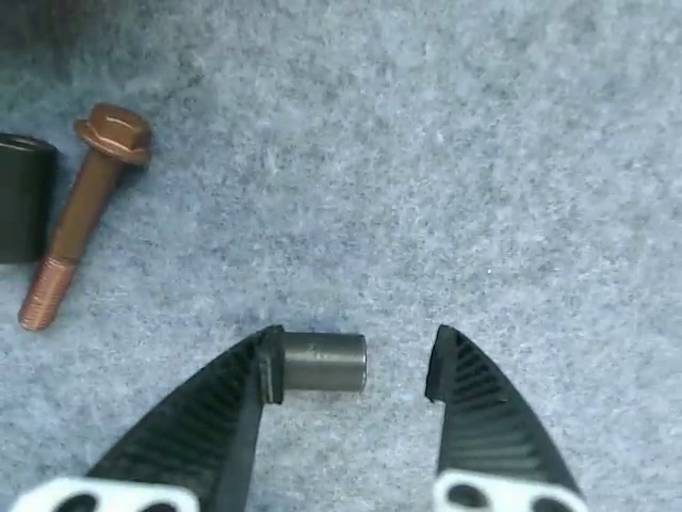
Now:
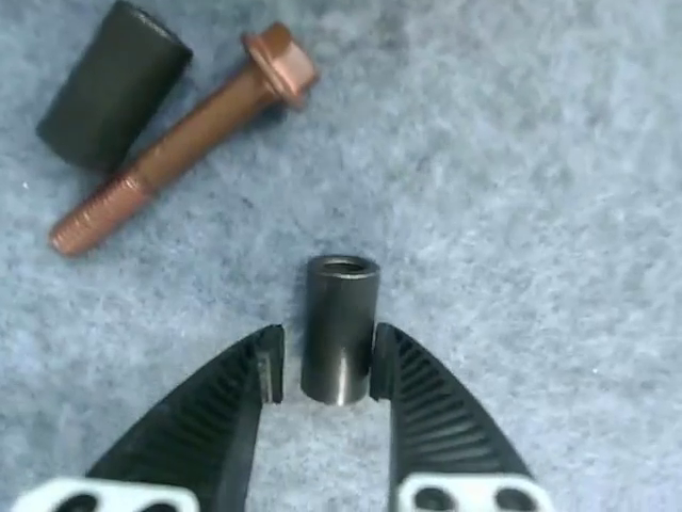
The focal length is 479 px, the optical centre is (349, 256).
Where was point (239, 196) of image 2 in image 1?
[140, 240]
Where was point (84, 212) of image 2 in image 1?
[33, 295]
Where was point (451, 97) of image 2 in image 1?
[261, 100]
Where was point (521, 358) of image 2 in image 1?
[420, 283]
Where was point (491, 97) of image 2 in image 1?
[292, 87]
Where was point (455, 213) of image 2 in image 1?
[309, 188]
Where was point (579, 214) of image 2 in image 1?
[409, 149]
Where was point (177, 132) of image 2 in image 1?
[66, 212]
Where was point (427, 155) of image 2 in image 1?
[263, 152]
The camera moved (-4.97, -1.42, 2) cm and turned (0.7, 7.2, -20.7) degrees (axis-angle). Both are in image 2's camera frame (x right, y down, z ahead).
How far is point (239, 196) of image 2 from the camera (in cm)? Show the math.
Same point in image 1: (140, 240)
Lens distortion: small
Without the rotation = (140, 240) rotated by (-0.7, -7.2, 20.7) degrees = (85, 156)
Shift in x = 85 - 239 = -154 px
Pixels from centre = 85 - 349 = -264 px
Depth = (focal length · move right - pixels from centre · move ahead) / shift = (479 · (-4.97) - (-264) · 2) / (-154) = (-2380.63 - (-528)) / (-154) = -1852.63 / (-154) = 12.0 cm
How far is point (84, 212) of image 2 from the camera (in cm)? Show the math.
Same point in image 1: (33, 295)
Lens distortion: small
Without the rotation = (33, 295) rotated by (-0.7, -7.2, 20.7) degrees = (-54, 168)
Shift in x = -54 - 84 = -138 px
Pixels from centre = -54 - 349 = -403 px
Depth = (focal length · move right - pixels from centre · move ahead) / shift = (479 · (-4.97) - (-403) · 2) / (-138) = (-2380.63 - (-806)) / (-138) = -1574.63 / (-138) = 11.4 cm
